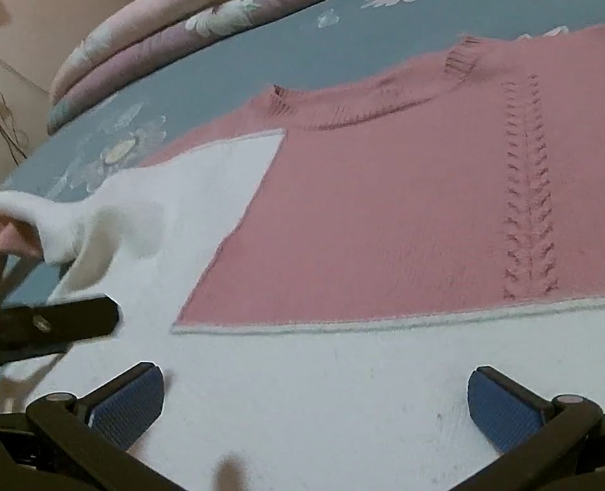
In three-dimensional space, how far apart are point x=456, y=120 and point x=260, y=446?
Options: 22.0 cm | 10.5 cm
Answer: 22.0 cm
In three-dimensional space, how far apart are point x=381, y=11 and point x=286, y=385?
Options: 27.7 cm | 57.1 cm
Answer: 57.1 cm
In three-dimensional space, how far apart are point x=458, y=33 and point x=543, y=203?
Options: 29.3 cm | 41.4 cm
Answer: 29.3 cm
Where along the depth axis is point x=127, y=120, counting from the camera?
Options: 73.7 cm | 52.1 cm
Answer: 73.7 cm
Range to point x=456, y=120?
Options: 52.7 cm | 27.9 cm
Answer: 27.9 cm
Does point x=458, y=33 sit beyond the 80 cm mark from the camera?
Options: No | Yes
Answer: No
